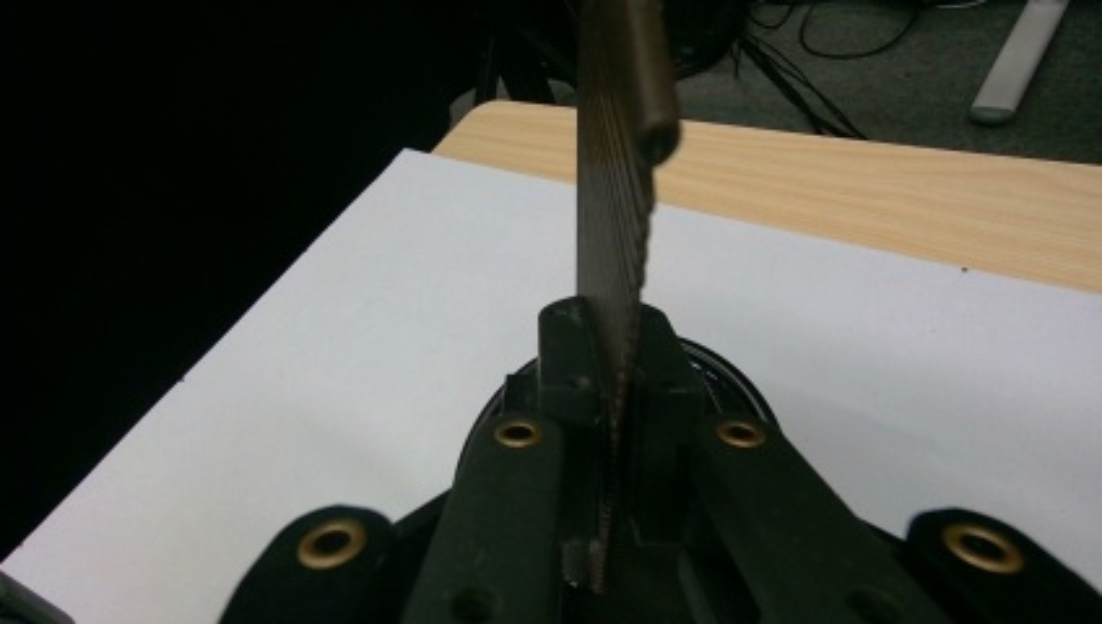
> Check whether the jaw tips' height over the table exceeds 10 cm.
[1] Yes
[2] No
1
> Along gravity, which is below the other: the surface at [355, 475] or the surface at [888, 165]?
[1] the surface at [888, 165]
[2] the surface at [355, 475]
1
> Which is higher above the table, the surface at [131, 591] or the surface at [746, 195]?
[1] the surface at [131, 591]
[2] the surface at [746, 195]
1
